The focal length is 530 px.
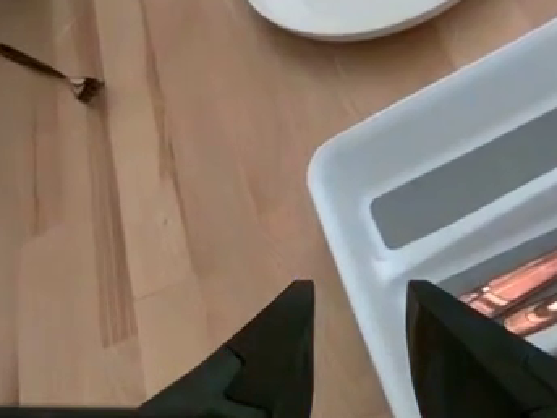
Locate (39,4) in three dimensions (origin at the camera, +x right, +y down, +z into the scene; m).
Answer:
(-0.220, -0.190, 0.496)

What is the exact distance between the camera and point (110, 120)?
399 millimetres

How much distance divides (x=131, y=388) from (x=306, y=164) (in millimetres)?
166

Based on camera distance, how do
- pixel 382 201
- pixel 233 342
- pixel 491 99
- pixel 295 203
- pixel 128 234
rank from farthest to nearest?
pixel 128 234 → pixel 295 203 → pixel 382 201 → pixel 491 99 → pixel 233 342

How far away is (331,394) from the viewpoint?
25.8 centimetres

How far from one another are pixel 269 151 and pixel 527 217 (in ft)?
0.513

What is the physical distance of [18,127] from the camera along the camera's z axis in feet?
1.451

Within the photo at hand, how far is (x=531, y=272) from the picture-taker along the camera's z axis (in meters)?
0.229

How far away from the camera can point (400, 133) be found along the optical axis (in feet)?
0.840

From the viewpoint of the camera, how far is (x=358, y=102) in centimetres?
31.2

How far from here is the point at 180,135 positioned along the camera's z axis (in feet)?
1.193

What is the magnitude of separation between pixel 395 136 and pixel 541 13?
11.8 cm

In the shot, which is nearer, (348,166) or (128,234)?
(348,166)

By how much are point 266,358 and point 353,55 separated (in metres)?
0.286

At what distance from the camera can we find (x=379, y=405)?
9.68 inches

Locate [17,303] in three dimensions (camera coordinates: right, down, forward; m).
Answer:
(-0.180, 0.066, 0.373)

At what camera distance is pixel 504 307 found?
229 millimetres

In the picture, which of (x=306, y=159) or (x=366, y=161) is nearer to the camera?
(x=366, y=161)

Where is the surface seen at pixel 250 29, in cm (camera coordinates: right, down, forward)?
(-1.9, -12.7, 37.2)

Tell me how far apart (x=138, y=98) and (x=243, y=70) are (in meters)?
0.088

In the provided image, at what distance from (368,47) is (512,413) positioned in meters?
0.294

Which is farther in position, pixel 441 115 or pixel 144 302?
pixel 144 302

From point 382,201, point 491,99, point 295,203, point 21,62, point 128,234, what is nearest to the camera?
point 491,99
